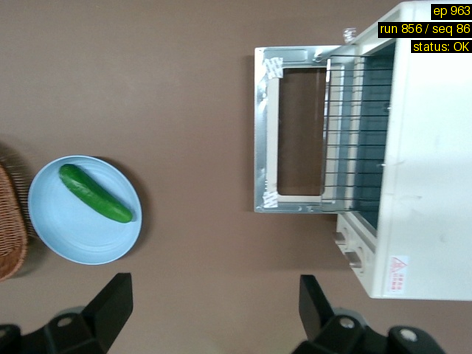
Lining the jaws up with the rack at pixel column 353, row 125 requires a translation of 0.20 m right and 0.10 m up.
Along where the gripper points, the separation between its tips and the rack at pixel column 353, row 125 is 0.34 m.
